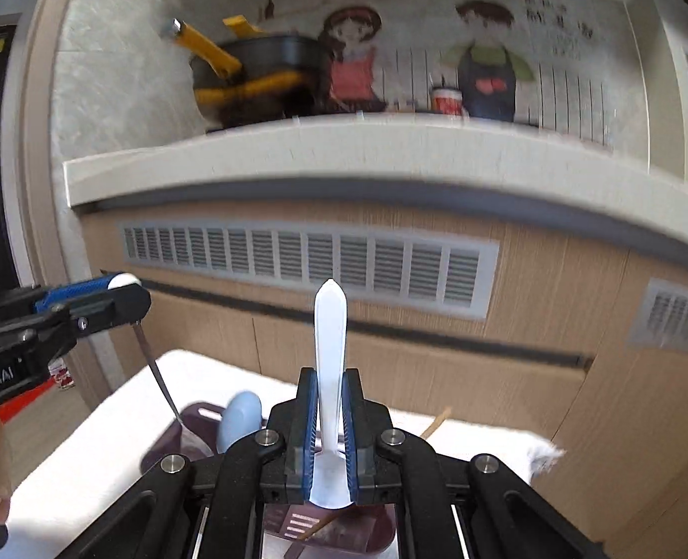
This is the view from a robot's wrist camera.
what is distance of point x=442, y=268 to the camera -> 29 centimeters.
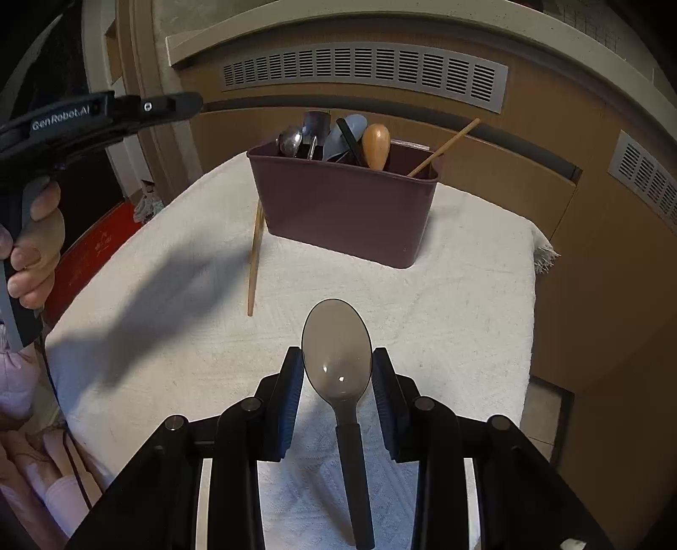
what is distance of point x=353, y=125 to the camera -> 24 centimeters.
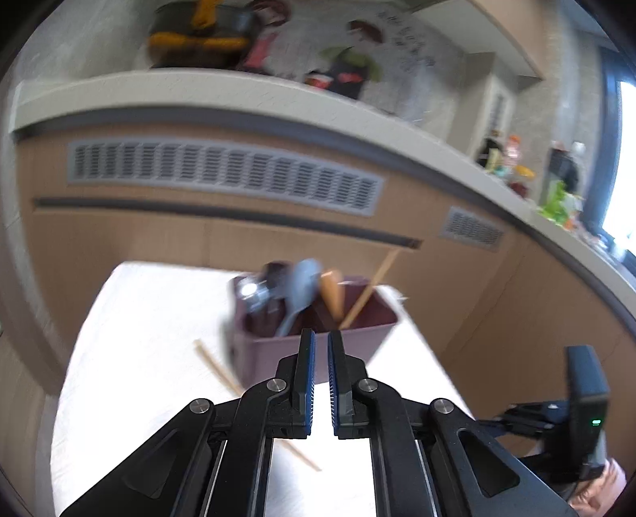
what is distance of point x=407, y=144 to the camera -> 38 centimeters.
